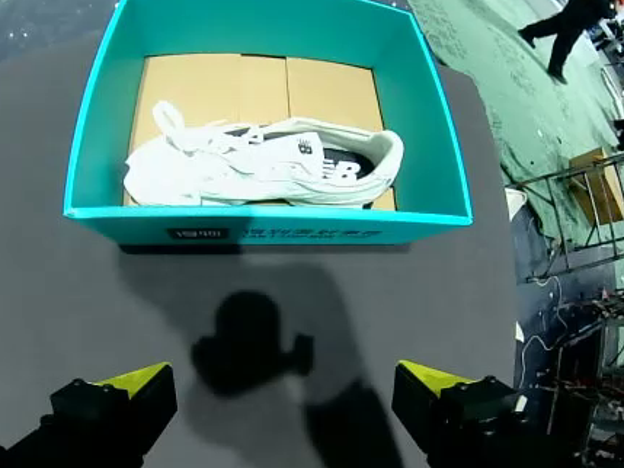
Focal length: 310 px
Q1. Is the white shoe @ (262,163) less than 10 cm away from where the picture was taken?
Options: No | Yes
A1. No

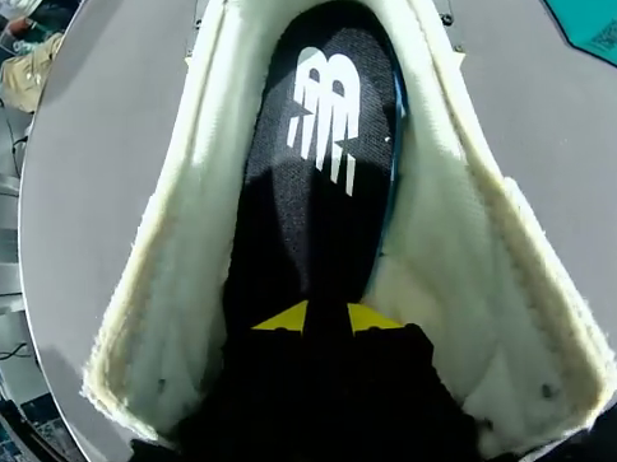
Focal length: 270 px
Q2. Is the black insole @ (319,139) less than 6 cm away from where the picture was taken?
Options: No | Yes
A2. No

